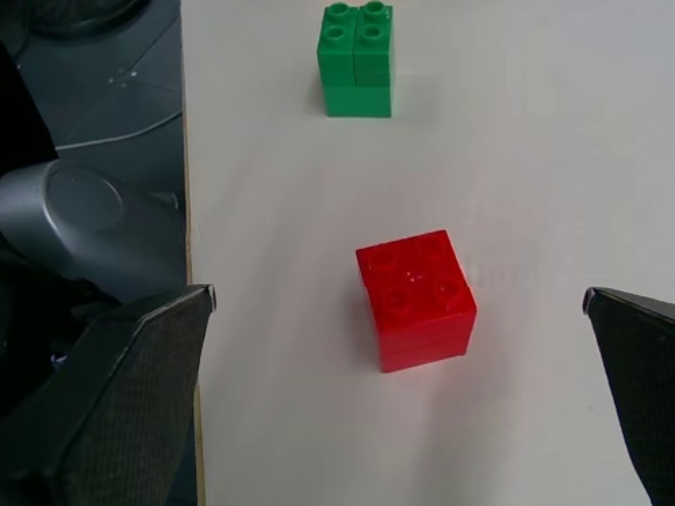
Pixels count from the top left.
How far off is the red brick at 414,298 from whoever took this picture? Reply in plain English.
Roughly 0.157m from the viewpoint.

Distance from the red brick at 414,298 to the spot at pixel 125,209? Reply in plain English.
About 0.325m, straight-line.

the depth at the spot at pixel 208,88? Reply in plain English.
Maybe 0.279m.

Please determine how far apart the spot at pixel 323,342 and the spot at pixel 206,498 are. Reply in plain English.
approx 0.063m

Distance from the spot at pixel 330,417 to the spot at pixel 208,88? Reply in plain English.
Roughly 0.182m in a straight line.

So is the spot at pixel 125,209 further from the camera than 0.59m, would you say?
no

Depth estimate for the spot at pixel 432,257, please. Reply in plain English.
0.163m from the camera.

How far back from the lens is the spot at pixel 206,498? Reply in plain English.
Roughly 0.168m.

